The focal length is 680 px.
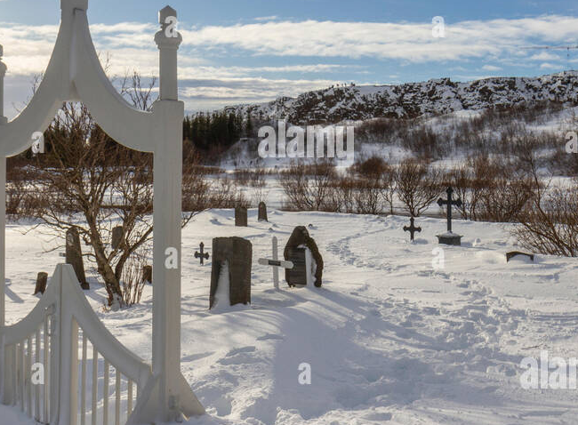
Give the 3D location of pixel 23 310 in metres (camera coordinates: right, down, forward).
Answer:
(-4.75, 1.75, 12.33)

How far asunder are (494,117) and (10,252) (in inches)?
2407

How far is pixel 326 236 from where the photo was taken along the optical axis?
60.6 ft

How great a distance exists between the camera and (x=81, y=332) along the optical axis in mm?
4910

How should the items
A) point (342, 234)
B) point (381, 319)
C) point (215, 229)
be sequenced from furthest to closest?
point (215, 229)
point (342, 234)
point (381, 319)

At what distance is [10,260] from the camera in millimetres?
18860

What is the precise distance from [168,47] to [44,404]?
260cm

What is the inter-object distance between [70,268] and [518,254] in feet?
28.2

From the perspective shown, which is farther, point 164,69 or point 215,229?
point 215,229

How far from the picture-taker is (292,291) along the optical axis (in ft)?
30.5

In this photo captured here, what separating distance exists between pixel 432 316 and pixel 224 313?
250cm

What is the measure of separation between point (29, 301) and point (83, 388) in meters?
9.89

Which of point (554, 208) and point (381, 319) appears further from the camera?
point (554, 208)

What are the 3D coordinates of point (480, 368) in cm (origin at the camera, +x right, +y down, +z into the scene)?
(176, 143, 625)

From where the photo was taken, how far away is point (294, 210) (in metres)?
29.3

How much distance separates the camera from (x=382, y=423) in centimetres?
450

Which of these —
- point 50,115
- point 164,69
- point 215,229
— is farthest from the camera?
point 215,229

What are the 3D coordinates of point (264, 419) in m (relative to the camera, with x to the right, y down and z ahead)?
(-0.17, 1.40, 4.67)

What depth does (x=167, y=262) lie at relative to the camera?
13.7ft

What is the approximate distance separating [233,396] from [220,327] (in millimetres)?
1979

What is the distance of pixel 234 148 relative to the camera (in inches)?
2808

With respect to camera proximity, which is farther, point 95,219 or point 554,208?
point 554,208

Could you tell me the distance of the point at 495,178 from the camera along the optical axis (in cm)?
3165
